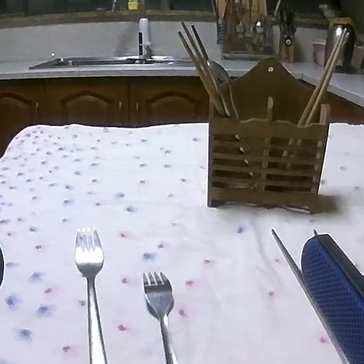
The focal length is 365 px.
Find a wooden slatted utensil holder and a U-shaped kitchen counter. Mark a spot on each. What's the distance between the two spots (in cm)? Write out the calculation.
Wooden slatted utensil holder: at (268, 158), depth ≈ 42.5 cm
U-shaped kitchen counter: at (6, 71), depth ≈ 149.5 cm
Difference in the image plane ≈ 83.2 cm
Depth difference = 149.5 − 42.5 = 107.0 cm
Total distance = √(difference in the image plane² + depth difference²) = √(83.2² + 107.0²) = 135.5 cm
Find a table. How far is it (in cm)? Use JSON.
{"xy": [52, 178], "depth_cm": 54.0}
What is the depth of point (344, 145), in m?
0.659
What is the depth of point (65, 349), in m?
0.233
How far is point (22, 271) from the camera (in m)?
0.320
